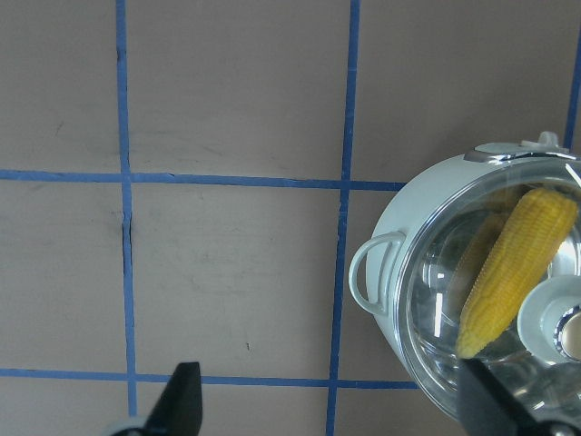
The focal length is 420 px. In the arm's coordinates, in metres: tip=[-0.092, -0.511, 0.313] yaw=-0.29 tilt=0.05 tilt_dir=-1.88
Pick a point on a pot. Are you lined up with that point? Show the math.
Pot: pixel (398, 237)
Spot straight below the gripper: (304, 226)
Gap right in the image ~ 0.076 m
Gap up in the image ~ 0.012 m, ignoring height (the point only appears below the landing spot because of the viewpoint)
Image right, in the arm's axes = (cos(yaw), sin(yaw)) = (cos(-0.29), sin(-0.29)) = (0.958, -0.286)
Image up, in the arm's axes = (-sin(yaw), cos(yaw)) = (0.286, 0.958)
Move = gap right * image right + gap up * image up = 0.076 * (0.958, -0.286) + 0.012 * (0.286, 0.958) = (0.076, -0.010) m
New position = tip + move = (-0.092, -0.511) + (0.076, -0.010) = (-0.016, -0.521) m
Length of the move = sqrt(0.076**2 + (-0.010)**2) = 0.077 m
Lined up (within 0.02 m)? 0.077 >= 0.02, so no
